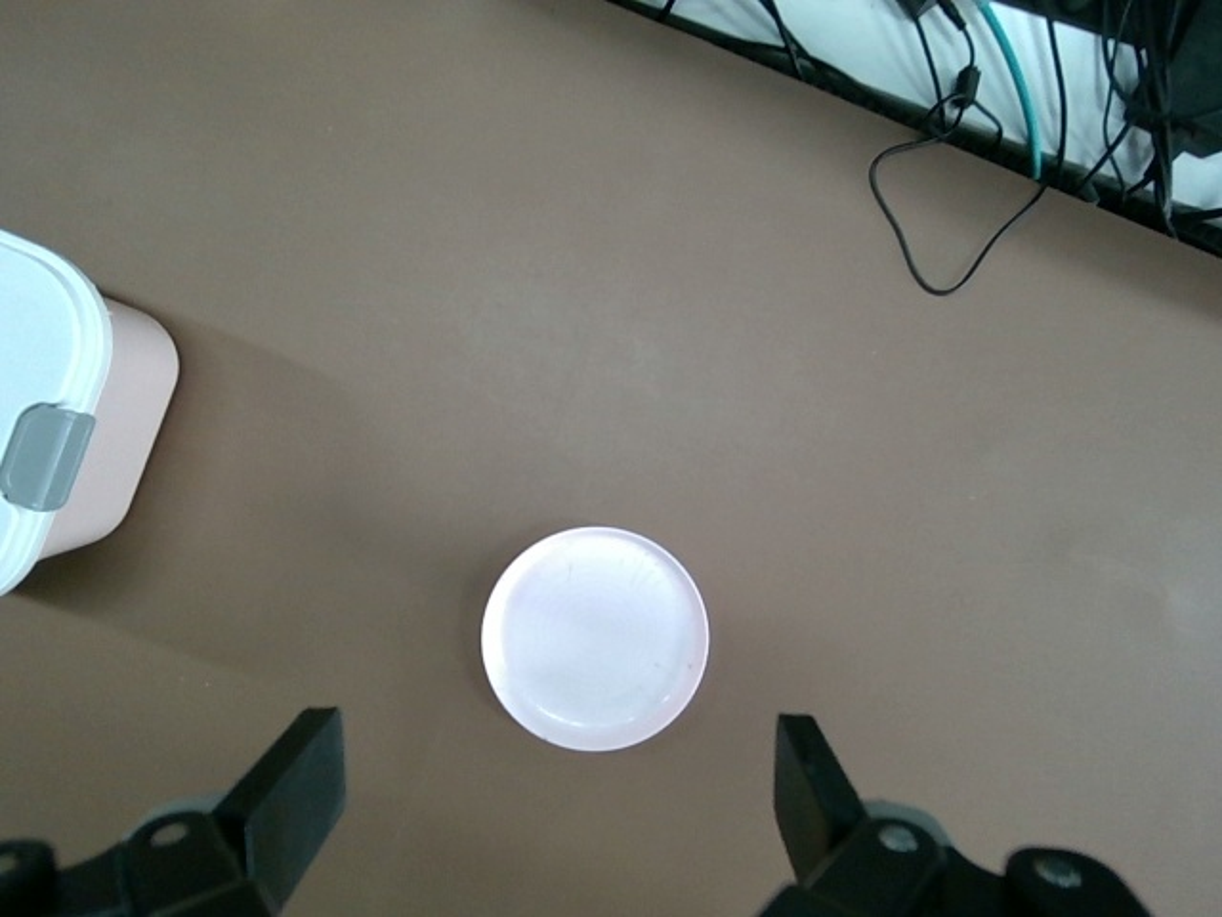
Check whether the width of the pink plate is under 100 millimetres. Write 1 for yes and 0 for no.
0

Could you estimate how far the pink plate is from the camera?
Maybe 619 millimetres.

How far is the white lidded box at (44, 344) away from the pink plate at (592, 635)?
Around 431 millimetres.

